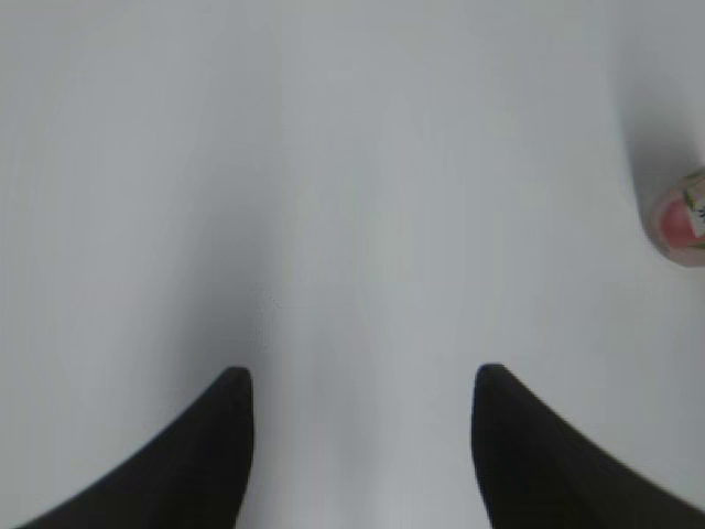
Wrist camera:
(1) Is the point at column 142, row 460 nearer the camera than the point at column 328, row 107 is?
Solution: Yes
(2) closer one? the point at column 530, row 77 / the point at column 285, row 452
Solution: point at column 285, row 452
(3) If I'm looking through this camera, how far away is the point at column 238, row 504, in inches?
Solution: 4.2
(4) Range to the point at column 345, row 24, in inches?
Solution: 16.8
